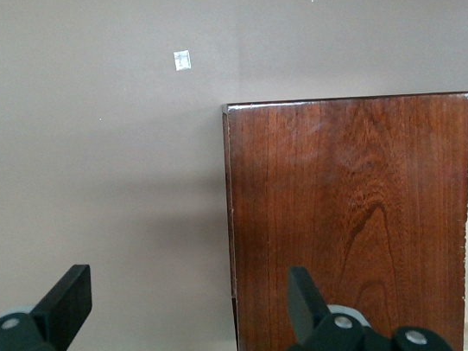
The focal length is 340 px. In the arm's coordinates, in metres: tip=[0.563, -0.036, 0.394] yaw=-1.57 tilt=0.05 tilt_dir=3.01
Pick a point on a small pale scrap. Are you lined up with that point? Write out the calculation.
Small pale scrap: pixel (182, 56)
Spot straight below the gripper: (206, 150)
Offset right in the picture ≈ -0.035 m
Offset up in the picture ≈ 0.154 m
Picture right, in the arm's axes = (cos(yaw), sin(yaw)) = (cos(-1.57), sin(-1.57)) = (0.001, -1.000)
Picture up, in the arm's axes = (-sin(yaw), cos(yaw)) = (1.000, 0.001)
Move = offset right * picture right + offset up * picture up = -0.035 * (0.001, -1.000) + 0.154 * (1.000, 0.001) = (0.154, 0.035) m
New position = tip + move = (0.563, -0.036) + (0.154, 0.035) = (0.717, -0.001) m
Length of the move = sqrt(0.154^2 + 0.035^2) = 0.158 m
Lined up (within 0.02 m)? 0.158 >= 0.02, so no
